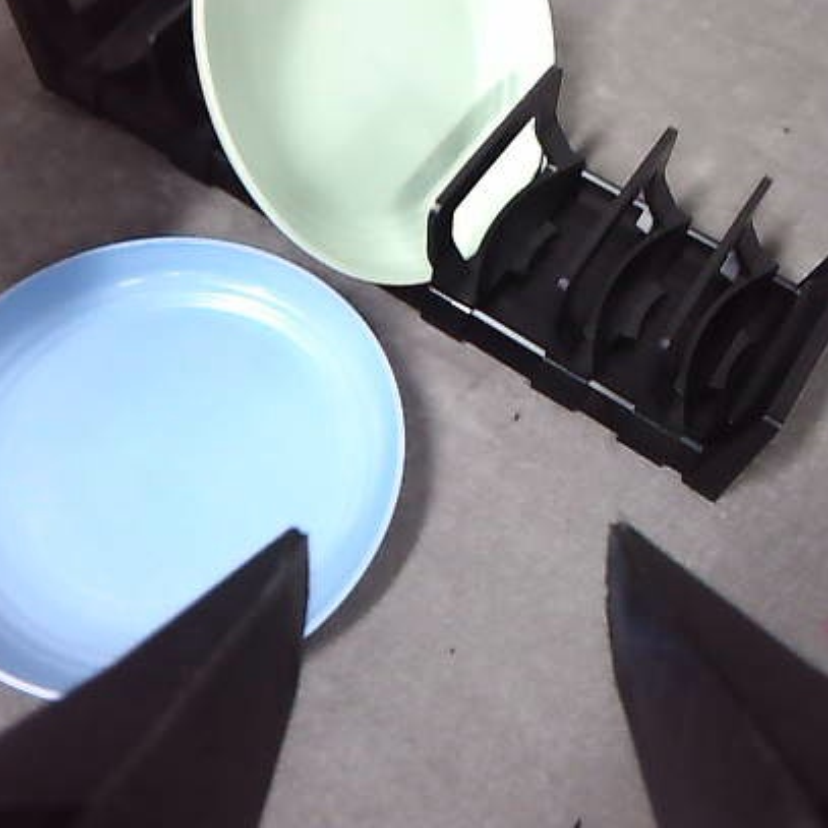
Is the black rack at (668, 330) or the pale green plate at (373, 23) located farther from the gripper's fingertips?
A: the black rack B: the pale green plate
B: the pale green plate
Which way across the photo must the blue plate at (165, 401) be dragged so that it reaches the black rack at (668, 330)? Pick right or left.
A: right B: left
A: right
Which vertical direction in the frame gets the blue plate at (165, 401) over to the pale green plate at (373, 23)?
A: down B: up
B: up
Moving forward 0.1 m, would the gripper's fingertips go farther than the blue plate at (165, 401)?
A: No B: Yes
A: No
